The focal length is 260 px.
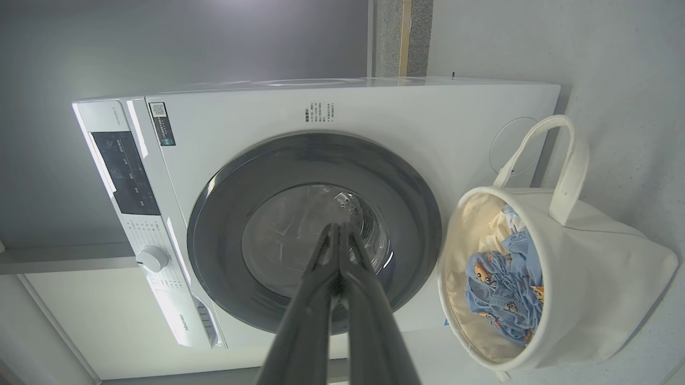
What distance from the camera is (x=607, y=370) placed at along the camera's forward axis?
1.319ft

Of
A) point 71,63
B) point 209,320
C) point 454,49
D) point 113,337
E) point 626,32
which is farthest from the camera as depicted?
point 113,337

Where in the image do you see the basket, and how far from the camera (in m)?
(593, 299), 0.316 m

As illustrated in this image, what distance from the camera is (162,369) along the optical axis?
1.541m

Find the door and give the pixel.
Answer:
(316, 235)

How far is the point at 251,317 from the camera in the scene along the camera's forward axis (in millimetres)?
544

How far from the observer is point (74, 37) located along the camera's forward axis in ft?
3.582

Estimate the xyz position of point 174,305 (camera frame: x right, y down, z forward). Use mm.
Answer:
(-351, 240, 550)

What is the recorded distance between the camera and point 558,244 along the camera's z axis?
306 mm

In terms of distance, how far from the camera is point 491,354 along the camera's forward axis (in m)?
0.424

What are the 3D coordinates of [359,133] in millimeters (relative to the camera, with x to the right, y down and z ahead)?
(31, -97, 434)

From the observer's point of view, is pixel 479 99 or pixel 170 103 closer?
pixel 170 103

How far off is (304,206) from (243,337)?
1.169ft

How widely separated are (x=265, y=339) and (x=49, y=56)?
1578mm

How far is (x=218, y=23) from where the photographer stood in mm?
1162

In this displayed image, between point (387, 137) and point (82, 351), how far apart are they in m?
2.050

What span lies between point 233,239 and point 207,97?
0.246 m

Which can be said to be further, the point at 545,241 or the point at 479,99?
the point at 479,99

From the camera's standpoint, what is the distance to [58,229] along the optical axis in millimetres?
1385
